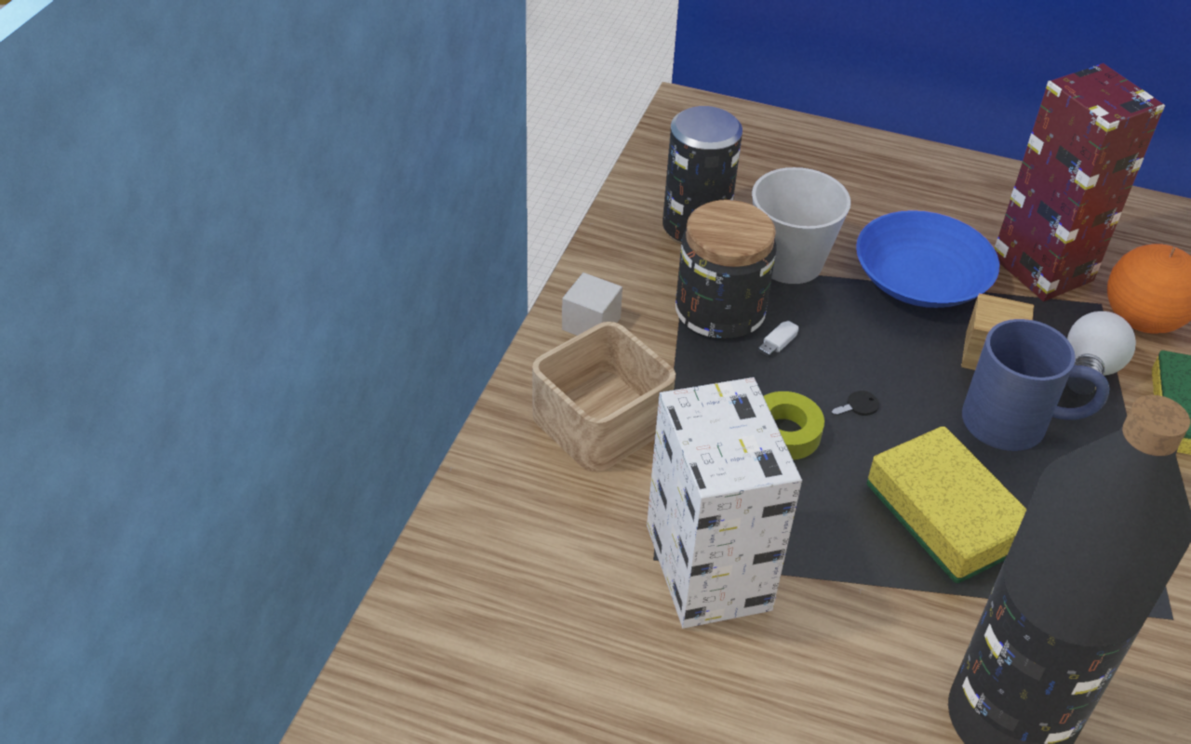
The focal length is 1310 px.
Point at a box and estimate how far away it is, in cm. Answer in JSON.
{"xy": [1075, 179], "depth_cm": 114.3}
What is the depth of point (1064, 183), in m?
1.16
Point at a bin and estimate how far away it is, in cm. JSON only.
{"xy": [600, 390], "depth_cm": 112.8}
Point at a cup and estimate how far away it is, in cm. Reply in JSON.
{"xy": [801, 207], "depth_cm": 125.6}
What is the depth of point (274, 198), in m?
1.04
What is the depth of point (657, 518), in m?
0.99
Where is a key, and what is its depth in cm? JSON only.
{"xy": [859, 404], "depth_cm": 112.6}
